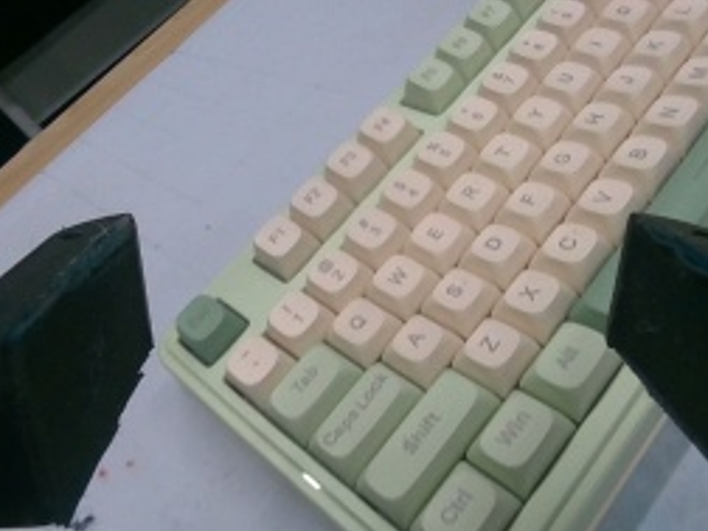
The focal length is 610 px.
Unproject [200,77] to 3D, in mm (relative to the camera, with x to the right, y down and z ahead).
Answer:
(-96, -118, 385)

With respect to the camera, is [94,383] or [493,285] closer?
[94,383]

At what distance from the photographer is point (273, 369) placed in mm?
180

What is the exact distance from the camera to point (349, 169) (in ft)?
0.708

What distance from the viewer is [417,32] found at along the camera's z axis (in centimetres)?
32.4

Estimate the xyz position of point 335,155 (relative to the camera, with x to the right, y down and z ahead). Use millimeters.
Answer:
(-7, -39, 221)

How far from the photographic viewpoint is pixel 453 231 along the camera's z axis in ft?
0.623

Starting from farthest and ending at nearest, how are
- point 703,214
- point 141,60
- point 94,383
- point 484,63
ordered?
point 141,60 > point 484,63 > point 703,214 > point 94,383

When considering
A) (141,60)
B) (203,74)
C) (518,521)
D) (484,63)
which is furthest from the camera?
(141,60)

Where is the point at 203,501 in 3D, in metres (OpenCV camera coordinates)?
(-0.050, 0.079, 0.200)

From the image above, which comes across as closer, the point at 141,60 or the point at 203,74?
the point at 203,74

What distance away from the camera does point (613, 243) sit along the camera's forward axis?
17.2 cm

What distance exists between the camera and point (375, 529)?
0.150 metres

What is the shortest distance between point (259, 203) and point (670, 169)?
173mm

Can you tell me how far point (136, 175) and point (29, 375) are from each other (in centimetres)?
29.4

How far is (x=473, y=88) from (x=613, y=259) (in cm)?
9.5

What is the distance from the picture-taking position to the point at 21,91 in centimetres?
147.8

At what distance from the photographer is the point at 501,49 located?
0.239 m

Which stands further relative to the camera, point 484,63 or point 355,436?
point 484,63

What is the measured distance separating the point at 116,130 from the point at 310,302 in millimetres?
257

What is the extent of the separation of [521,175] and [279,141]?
0.149 metres

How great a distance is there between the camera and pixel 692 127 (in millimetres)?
185

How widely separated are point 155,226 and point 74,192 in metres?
0.086
